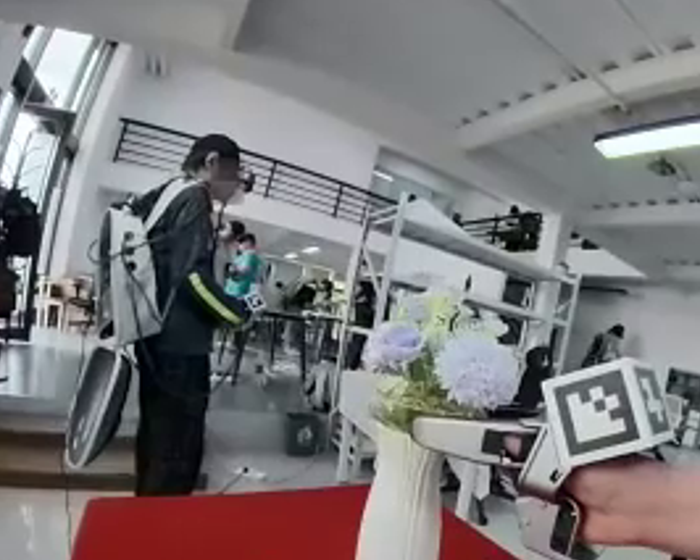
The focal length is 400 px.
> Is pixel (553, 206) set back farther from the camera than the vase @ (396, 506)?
Yes
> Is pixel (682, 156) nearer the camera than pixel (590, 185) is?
Yes
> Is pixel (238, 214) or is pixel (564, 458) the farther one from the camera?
pixel (238, 214)
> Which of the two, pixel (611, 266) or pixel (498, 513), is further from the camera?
pixel (611, 266)
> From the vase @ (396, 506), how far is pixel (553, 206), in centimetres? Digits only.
421
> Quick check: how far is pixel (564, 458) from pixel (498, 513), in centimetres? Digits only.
245
